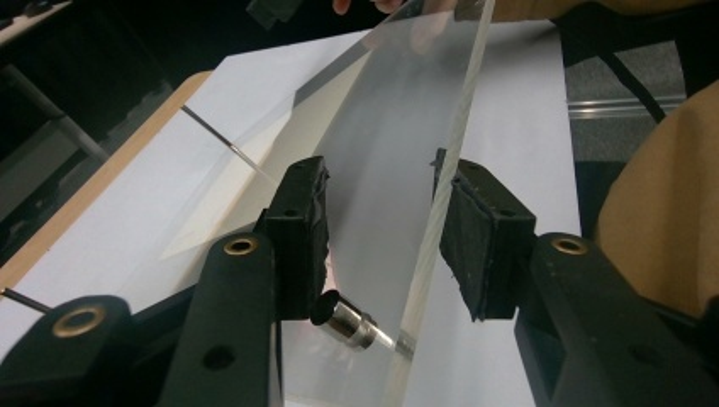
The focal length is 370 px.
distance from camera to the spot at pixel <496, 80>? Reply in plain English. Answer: The distance from the camera to the spot at pixel <496, 80> is 368 mm.
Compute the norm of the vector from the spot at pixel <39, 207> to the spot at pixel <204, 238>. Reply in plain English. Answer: The spot at pixel <39, 207> and the spot at pixel <204, 238> are 2049 mm apart.
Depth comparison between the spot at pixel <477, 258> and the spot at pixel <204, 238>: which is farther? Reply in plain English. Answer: Of the pair the spot at pixel <477, 258> and the spot at pixel <204, 238>, the one farther out is the spot at pixel <204, 238>.
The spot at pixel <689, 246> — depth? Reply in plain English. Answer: The distance between the camera and the spot at pixel <689, 246> comes out to 218 mm.
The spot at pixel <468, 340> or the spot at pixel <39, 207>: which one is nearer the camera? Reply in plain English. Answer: Checking the spot at pixel <468, 340> against the spot at pixel <39, 207>, the one with less depth is the spot at pixel <468, 340>.
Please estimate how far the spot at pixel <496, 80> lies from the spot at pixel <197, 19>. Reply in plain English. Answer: Measured point to point, the spot at pixel <496, 80> and the spot at pixel <197, 19> are 1142 mm apart.
